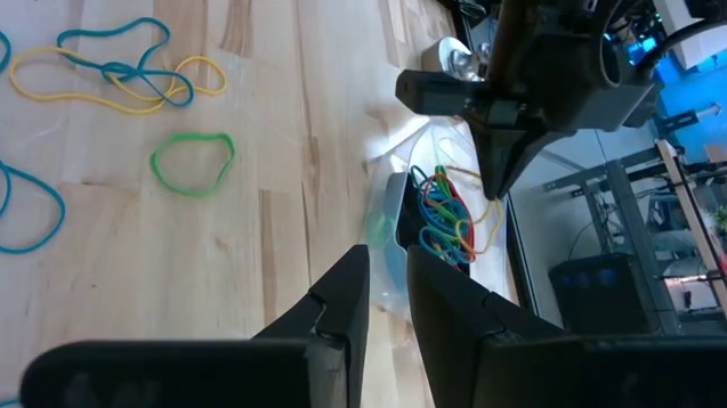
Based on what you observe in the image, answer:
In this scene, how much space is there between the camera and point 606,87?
206 millimetres

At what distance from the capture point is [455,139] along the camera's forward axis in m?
0.563

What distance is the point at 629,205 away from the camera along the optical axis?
2.772m

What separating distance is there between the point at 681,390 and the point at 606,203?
11.768ft

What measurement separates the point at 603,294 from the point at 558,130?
269.3cm

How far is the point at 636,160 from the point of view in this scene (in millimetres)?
2822

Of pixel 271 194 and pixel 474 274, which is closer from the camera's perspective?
pixel 271 194

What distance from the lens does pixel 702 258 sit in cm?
236.1

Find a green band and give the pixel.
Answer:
(193, 158)

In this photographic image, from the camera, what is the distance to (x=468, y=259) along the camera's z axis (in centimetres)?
39.6

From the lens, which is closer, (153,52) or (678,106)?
(153,52)

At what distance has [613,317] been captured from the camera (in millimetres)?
2353

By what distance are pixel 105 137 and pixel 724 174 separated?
3.748 m

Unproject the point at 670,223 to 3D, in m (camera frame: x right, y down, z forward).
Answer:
(2.493, 0.162, 3.007)

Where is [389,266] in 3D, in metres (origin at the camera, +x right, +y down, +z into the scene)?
(0.026, 0.063, 0.377)

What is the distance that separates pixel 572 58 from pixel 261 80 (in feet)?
0.841

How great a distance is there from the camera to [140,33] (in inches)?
11.10

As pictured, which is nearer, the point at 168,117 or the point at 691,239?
the point at 168,117
